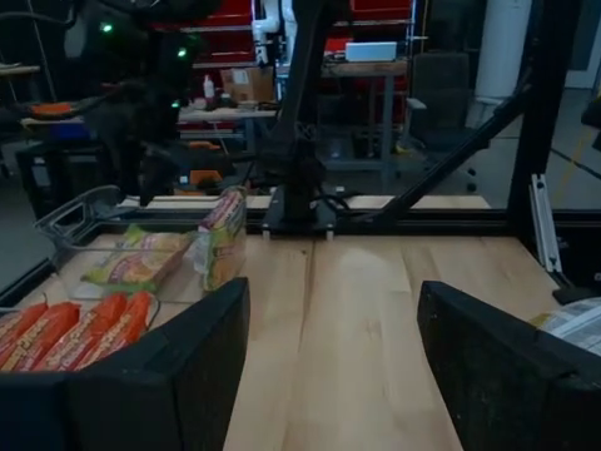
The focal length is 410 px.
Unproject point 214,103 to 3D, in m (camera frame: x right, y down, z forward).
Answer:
(-0.633, -0.900, 3.002)

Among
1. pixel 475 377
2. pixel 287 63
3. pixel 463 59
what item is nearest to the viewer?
pixel 475 377

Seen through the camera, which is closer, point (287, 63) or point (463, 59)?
point (287, 63)

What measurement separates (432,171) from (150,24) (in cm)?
45.1

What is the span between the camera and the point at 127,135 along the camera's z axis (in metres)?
0.455

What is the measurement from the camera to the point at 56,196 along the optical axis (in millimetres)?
2876

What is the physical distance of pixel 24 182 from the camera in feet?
9.370

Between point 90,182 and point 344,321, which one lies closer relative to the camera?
point 344,321

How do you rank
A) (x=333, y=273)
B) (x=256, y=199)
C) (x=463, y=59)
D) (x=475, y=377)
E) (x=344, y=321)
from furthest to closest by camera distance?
(x=463, y=59) → (x=256, y=199) → (x=333, y=273) → (x=344, y=321) → (x=475, y=377)

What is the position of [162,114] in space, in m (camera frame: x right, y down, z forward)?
(-0.158, -0.126, 0.463)

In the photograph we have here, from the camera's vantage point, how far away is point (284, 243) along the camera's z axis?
0.680m

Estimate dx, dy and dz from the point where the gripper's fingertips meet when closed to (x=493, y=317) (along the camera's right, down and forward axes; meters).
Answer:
(0.028, -0.002, -0.029)

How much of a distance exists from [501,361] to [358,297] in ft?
1.544

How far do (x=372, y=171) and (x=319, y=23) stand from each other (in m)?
2.597

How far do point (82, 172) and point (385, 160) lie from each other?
210.5 cm

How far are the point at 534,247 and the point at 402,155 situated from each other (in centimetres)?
285.6

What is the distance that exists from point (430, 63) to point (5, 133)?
3613 millimetres

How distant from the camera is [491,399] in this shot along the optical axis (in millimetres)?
73

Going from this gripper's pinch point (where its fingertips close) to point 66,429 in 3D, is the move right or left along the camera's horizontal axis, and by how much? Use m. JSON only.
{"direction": "left", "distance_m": 0.031}

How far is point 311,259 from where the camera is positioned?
624mm

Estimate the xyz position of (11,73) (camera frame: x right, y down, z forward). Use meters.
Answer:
(-2.400, -1.264, 3.363)

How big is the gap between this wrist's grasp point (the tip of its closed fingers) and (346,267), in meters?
0.497

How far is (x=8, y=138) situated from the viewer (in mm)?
3465

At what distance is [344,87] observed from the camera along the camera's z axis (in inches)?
131.49

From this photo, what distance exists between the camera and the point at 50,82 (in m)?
3.593

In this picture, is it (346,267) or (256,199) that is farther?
(256,199)

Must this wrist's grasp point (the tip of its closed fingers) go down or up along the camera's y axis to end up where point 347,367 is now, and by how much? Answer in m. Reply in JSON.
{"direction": "down", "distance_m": 0.128}
